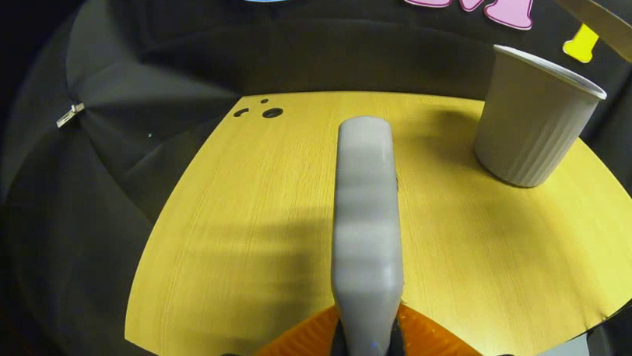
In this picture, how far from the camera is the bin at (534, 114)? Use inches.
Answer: about 10 inches
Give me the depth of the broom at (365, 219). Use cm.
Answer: about 11 centimetres
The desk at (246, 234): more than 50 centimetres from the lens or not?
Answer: no
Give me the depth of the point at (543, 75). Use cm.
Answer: about 21 centimetres
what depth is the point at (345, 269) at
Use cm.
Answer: about 10 centimetres
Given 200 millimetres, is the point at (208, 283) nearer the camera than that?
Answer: no
